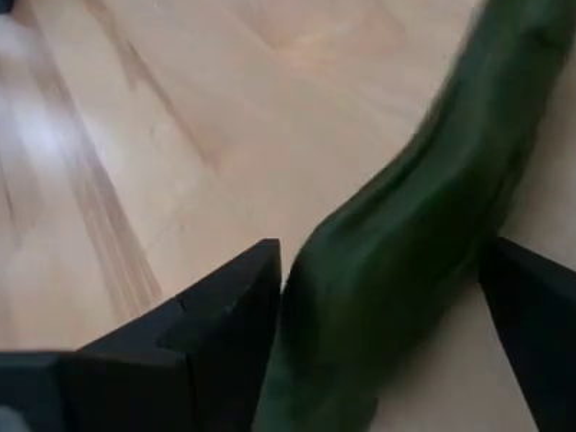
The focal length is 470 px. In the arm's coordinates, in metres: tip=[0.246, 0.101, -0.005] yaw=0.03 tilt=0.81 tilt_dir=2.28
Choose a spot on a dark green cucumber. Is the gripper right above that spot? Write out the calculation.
Dark green cucumber: at (466, 188)
Spot straight below the gripper: (382, 254)
Gap right in the picture ≈ 0.021 m
Gap up in the picture ≈ 0.012 m
Picture right, in the arm's axes = (cos(yaw), sin(yaw)) = (cos(0.03), sin(0.03)) = (1.000, 0.030)
Picture up, in the arm's axes = (-sin(yaw), cos(yaw)) = (-0.030, 1.000)
Move = gap right × picture right + gap up × picture up = 0.021 × (1.000, 0.030) + 0.012 × (-0.030, 1.000) = (0.021, 0.013) m
Goal = tip + move = (0.246, 0.101) + (0.021, 0.013) = (0.267, 0.114) m
Length of the move = √(0.021² + 0.013²) = 0.025 m
Lined up (within 0.02 m)? 0.025 ≥ 0.02, so no
